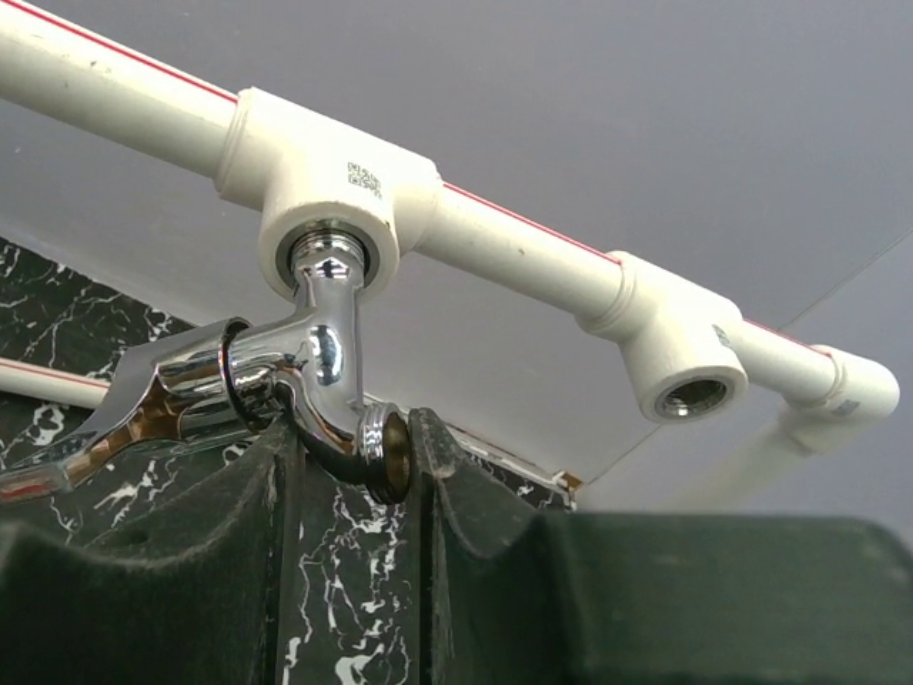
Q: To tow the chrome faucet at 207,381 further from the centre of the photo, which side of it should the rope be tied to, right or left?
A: Left.
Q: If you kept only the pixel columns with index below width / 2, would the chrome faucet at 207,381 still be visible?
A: Yes.
